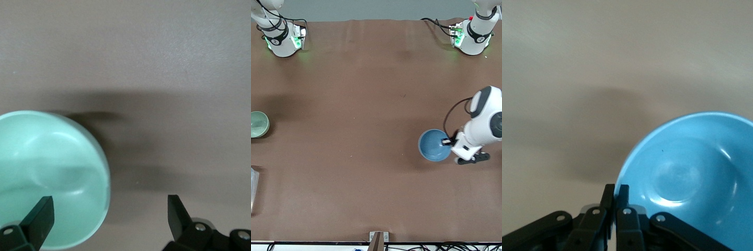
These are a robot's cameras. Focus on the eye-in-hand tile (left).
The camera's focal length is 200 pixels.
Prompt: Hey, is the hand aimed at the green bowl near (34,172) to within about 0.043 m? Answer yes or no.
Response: no

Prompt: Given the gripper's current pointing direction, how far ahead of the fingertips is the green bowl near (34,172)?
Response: Only counting the approach direction, the green bowl near (34,172) is forward of the fingertip plane by 0.069 m.

